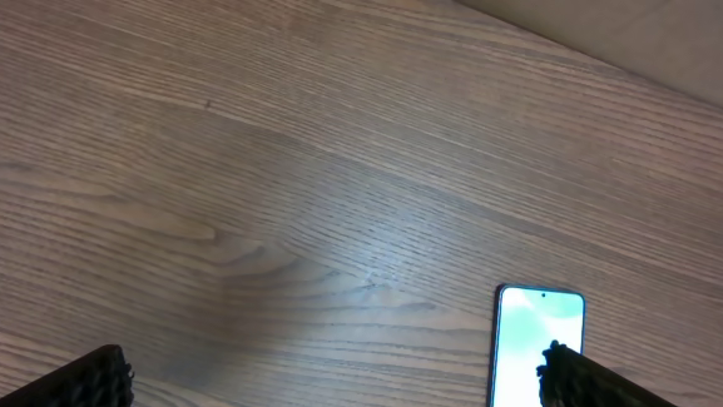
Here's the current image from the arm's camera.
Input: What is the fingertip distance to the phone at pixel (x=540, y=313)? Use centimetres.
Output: Roughly 30.0 centimetres
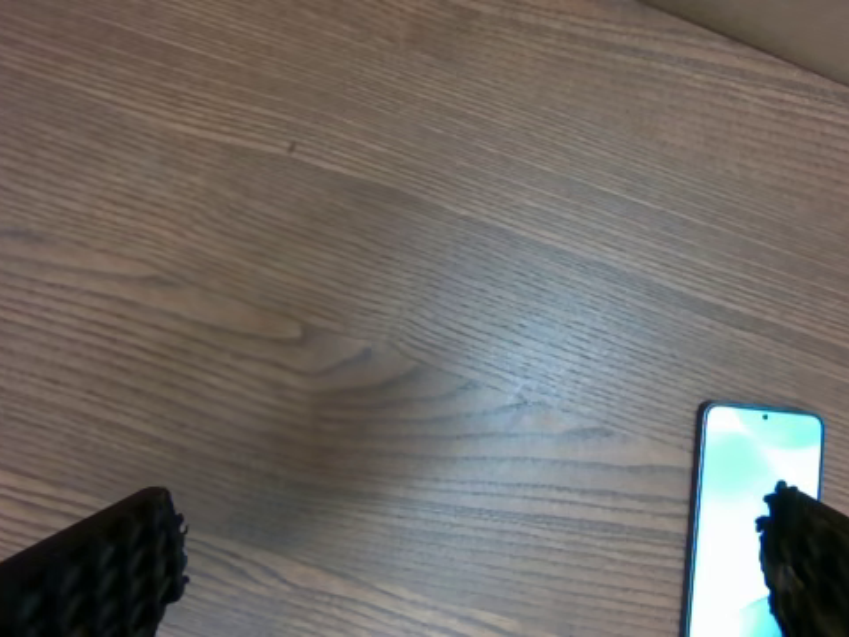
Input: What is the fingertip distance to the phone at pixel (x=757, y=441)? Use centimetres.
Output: Roughly 29.8 centimetres
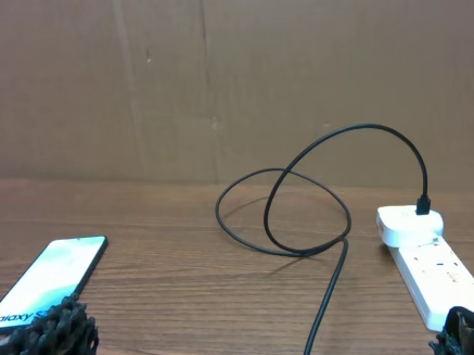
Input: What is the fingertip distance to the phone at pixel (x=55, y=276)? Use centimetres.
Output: Roughly 39.5 centimetres
